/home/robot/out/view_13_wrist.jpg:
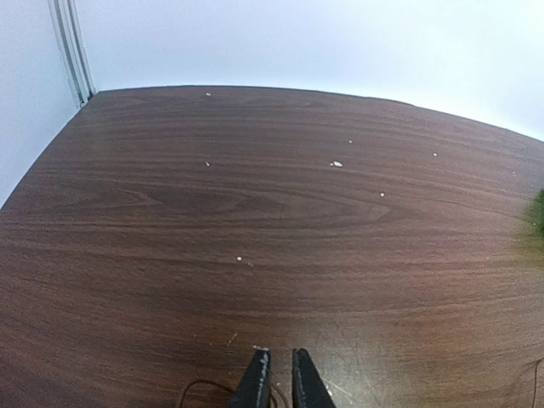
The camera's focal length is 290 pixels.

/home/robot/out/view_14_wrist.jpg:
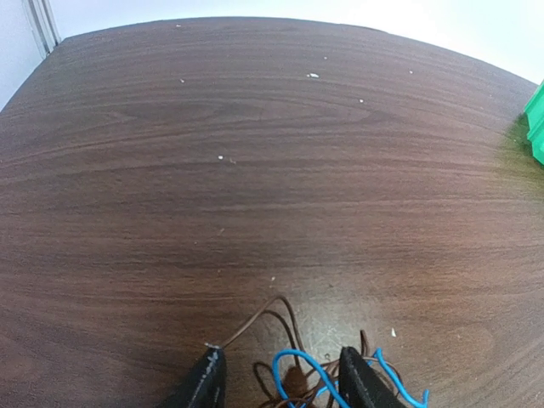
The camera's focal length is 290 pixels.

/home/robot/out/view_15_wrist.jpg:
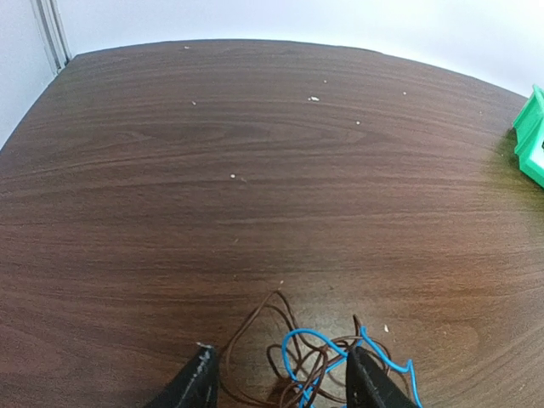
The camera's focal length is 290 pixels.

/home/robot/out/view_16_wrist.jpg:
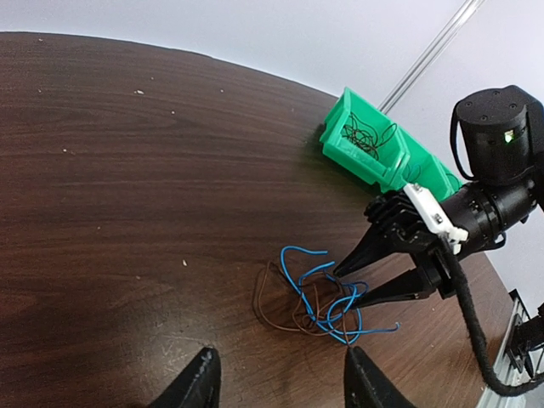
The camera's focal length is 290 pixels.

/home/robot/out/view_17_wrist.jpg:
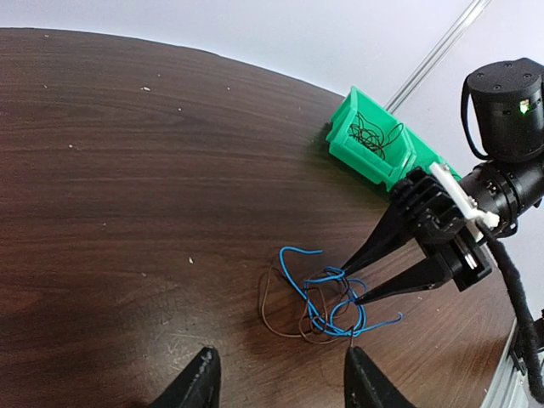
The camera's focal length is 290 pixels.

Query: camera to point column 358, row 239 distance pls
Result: 33.2 centimetres
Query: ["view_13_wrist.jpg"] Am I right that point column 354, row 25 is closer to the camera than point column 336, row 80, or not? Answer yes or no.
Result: Yes
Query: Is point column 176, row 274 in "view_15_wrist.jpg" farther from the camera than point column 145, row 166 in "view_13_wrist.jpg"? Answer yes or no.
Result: No
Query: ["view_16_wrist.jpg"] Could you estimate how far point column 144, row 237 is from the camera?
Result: 20.0 centimetres
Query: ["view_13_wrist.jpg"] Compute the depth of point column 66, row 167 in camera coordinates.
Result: 25.6 centimetres
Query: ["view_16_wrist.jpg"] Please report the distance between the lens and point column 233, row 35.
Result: 49.0 centimetres
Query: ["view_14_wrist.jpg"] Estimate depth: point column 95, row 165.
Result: 17.6 centimetres
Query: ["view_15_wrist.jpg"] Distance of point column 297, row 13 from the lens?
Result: 37.6 centimetres
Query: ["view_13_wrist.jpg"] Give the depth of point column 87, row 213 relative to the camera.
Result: 21.6 centimetres
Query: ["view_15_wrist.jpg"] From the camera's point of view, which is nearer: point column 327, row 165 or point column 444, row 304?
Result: Point column 444, row 304
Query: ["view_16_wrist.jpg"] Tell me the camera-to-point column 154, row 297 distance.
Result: 17.6 centimetres
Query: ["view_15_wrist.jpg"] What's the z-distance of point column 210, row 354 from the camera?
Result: 8.6 centimetres
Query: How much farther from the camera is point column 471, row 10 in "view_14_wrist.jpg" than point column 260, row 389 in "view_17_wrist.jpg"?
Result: 17.6 centimetres
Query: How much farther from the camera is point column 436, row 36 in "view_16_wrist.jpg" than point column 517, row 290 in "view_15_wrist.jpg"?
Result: 51.1 centimetres
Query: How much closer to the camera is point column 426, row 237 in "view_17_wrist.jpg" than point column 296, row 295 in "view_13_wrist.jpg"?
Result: 5.9 centimetres
